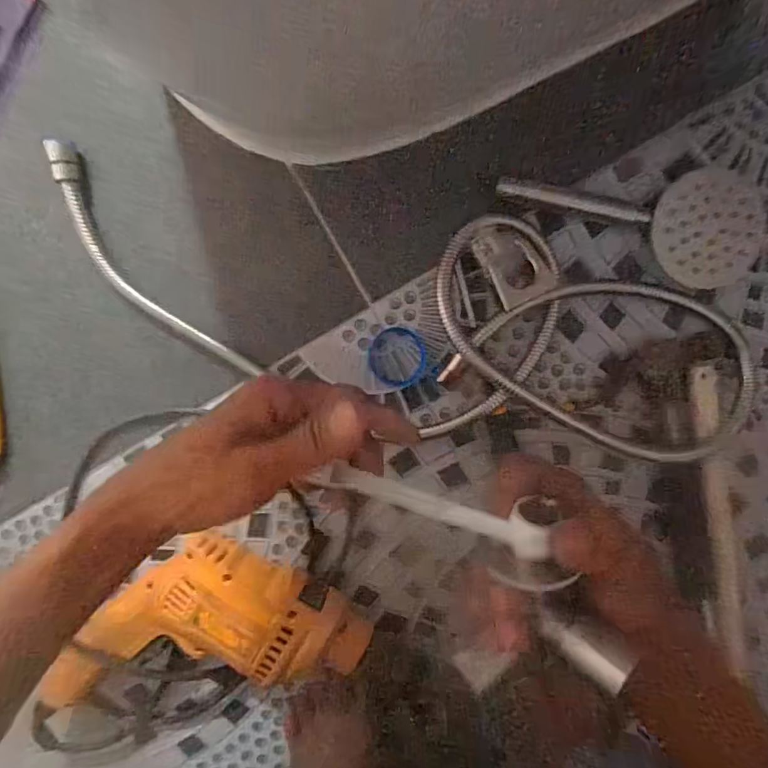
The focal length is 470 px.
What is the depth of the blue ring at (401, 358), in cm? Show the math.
Opposite edges: (397, 326), (397, 390)
Physical size ≈ 5.6 cm
Size in pixels = 390 - 326 = 64 px
Depth = focal length × physical size / size in pixels = 470 × 5.6 / 64 = 41.1 cm
